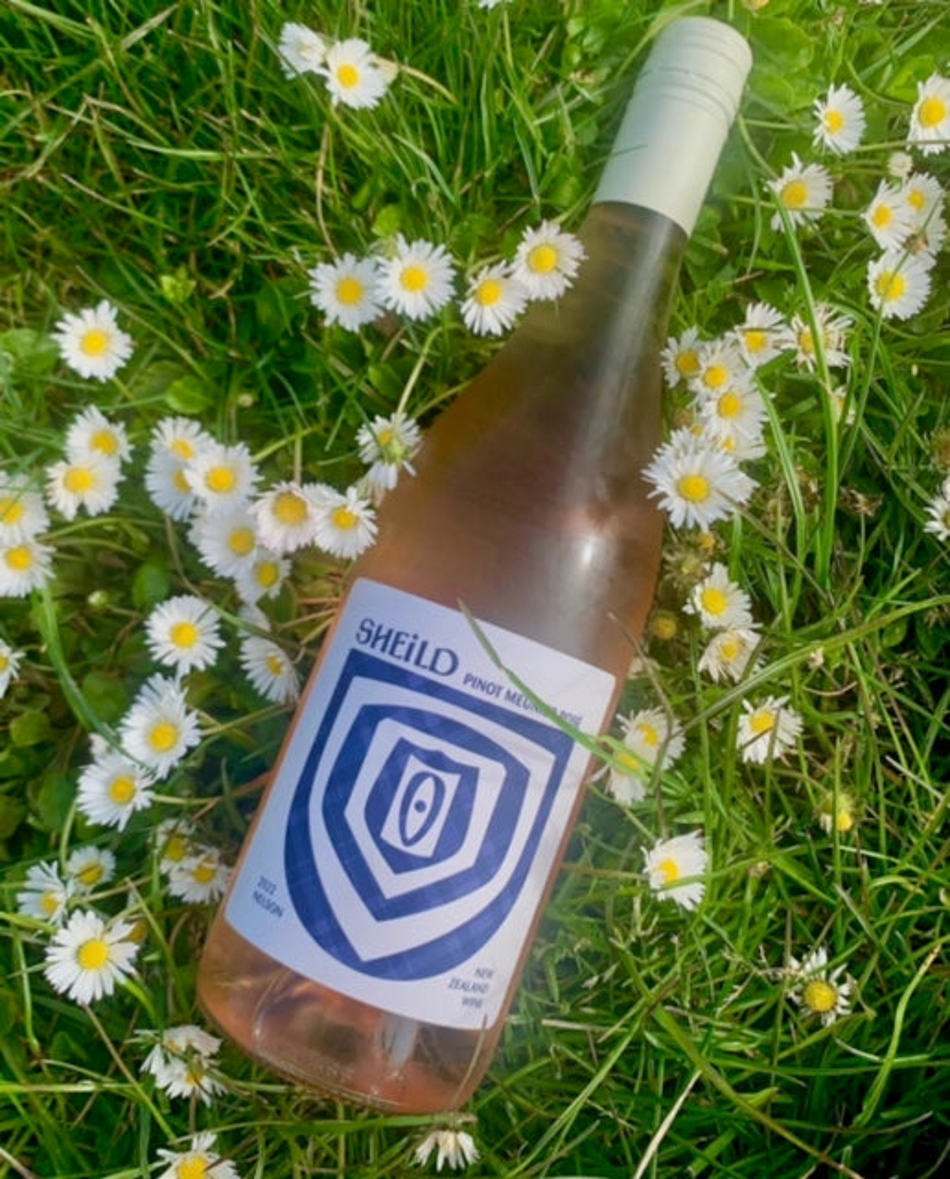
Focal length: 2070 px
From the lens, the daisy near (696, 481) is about 0.56 m away.
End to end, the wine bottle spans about 0.30 m.
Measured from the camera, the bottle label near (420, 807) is 0.54 m away.
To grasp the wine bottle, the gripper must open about 0.08 m.
